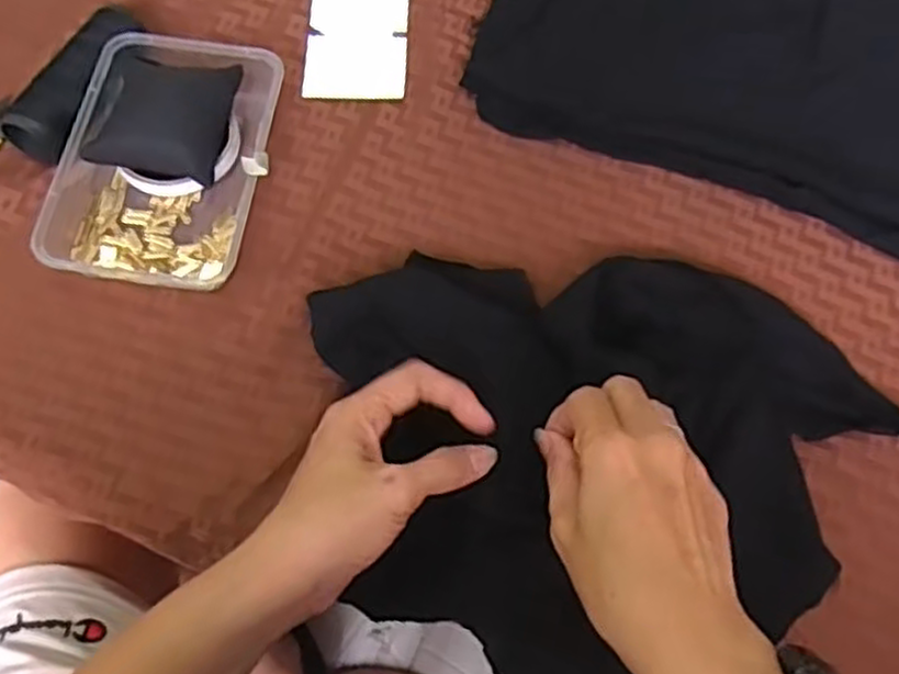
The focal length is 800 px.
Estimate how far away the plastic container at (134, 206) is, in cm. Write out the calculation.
Endpoints: (205, 40), (119, 281)
Physical size ≈ 16.3 cm
Size in the image = sqrt((205 - 119)^2 + (281 - 40)^2) = 256 px
Depth = focal length * physical size / size in the image = 800 * 16.3 / 256 = 50.9 cm
